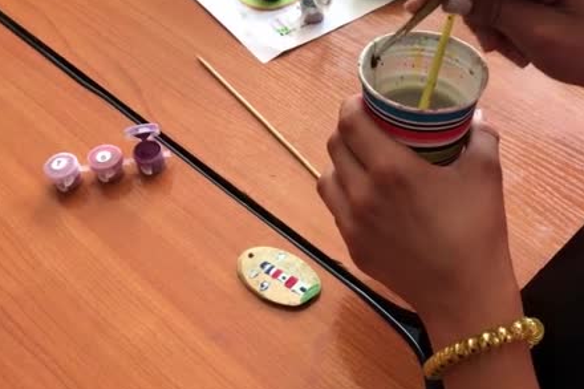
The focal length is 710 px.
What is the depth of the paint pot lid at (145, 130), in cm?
66.3
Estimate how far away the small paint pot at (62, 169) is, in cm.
62.4
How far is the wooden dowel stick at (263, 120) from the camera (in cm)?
71.0
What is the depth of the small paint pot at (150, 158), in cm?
64.8
